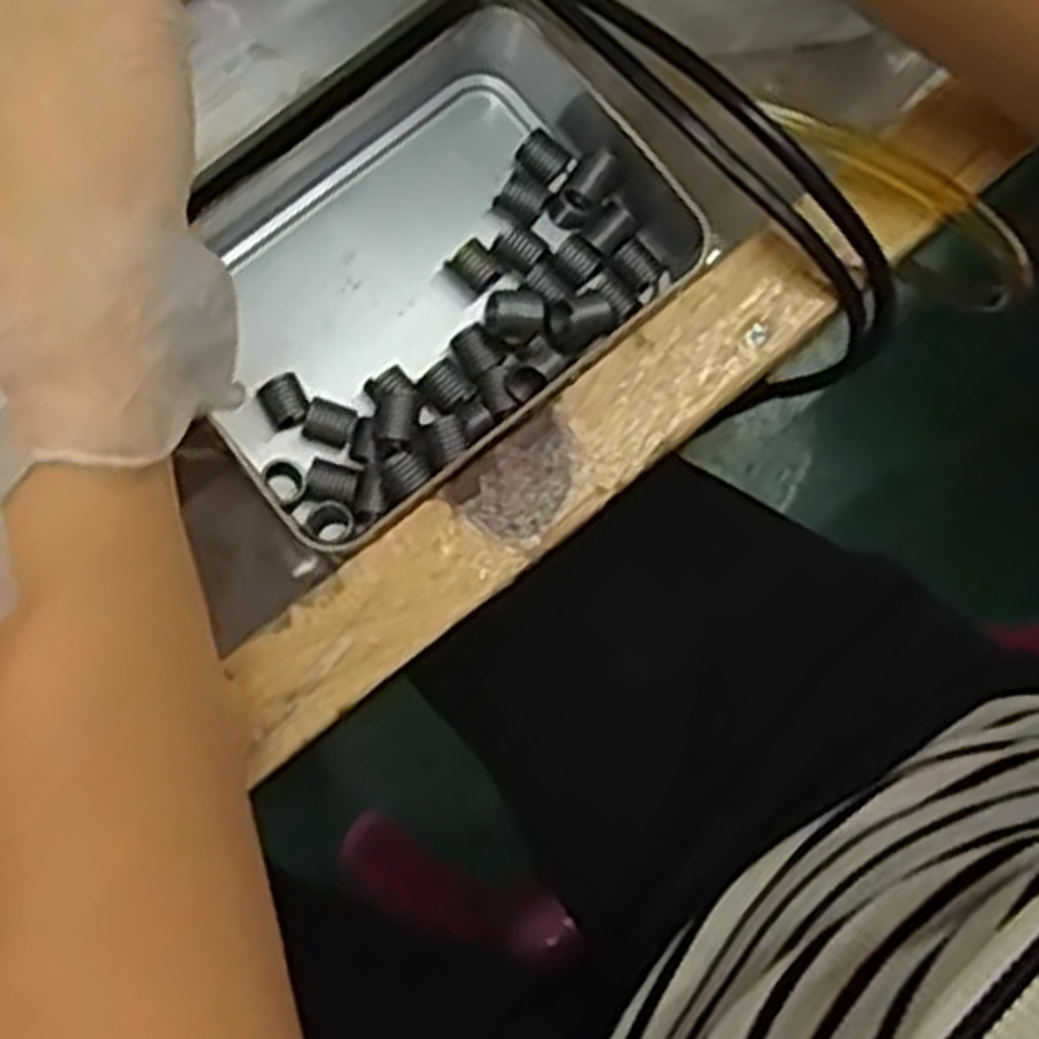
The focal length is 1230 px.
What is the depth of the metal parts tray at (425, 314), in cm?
32.5
